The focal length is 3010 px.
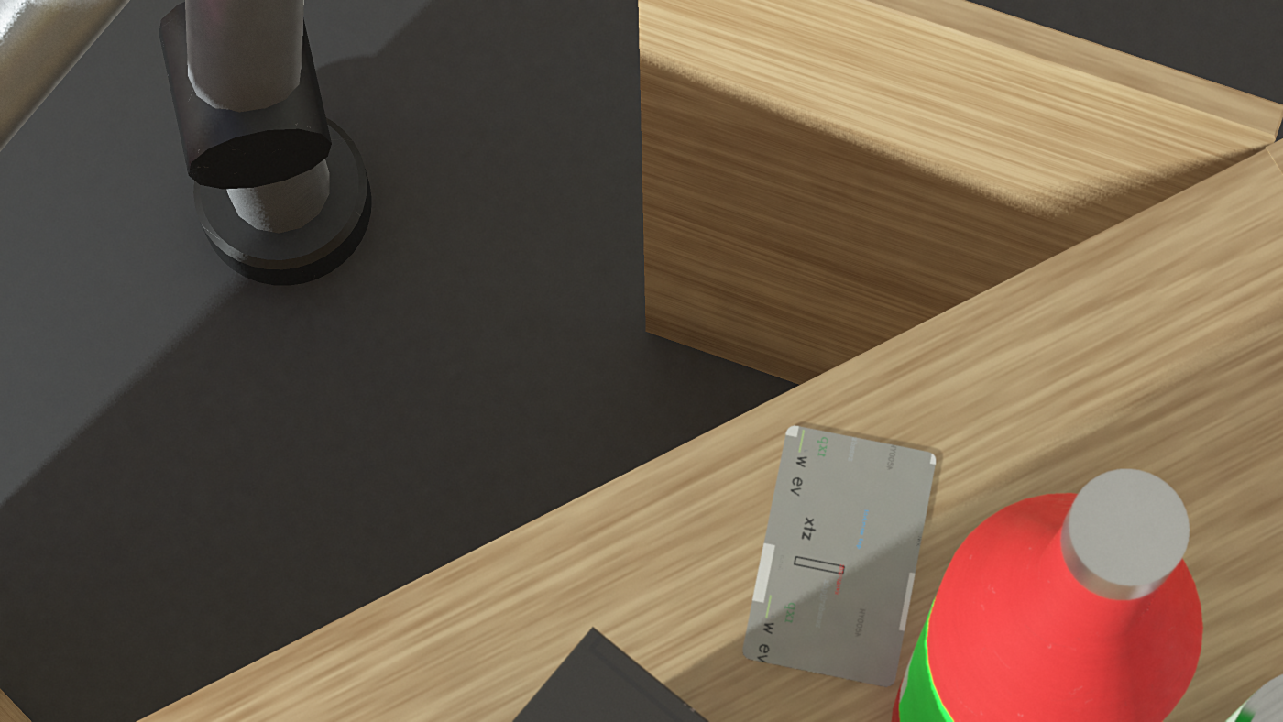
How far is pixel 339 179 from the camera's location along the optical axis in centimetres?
160.7

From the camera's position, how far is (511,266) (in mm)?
1629

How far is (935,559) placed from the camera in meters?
1.056

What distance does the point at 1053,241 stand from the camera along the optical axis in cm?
127.7

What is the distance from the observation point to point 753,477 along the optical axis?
41.94 inches

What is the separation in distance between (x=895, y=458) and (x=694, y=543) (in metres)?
0.078

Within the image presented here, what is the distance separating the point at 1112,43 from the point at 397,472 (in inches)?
18.12

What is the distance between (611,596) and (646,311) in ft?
1.763

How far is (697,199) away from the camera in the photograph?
138.7 cm

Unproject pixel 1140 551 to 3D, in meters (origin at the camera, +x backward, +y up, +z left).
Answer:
(-0.748, -0.047, -0.124)

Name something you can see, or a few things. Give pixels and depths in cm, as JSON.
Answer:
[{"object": "card", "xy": [839, 556], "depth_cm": 105.6}]

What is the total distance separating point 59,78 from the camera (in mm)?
1232

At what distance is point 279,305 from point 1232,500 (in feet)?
2.286

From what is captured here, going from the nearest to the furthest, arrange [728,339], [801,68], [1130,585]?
[1130,585], [801,68], [728,339]

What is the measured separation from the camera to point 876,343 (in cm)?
149.2

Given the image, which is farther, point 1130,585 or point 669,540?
point 669,540

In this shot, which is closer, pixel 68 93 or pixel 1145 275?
pixel 1145 275

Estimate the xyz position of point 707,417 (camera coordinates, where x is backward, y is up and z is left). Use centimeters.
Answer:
(-160.4, -3.0, -3.5)
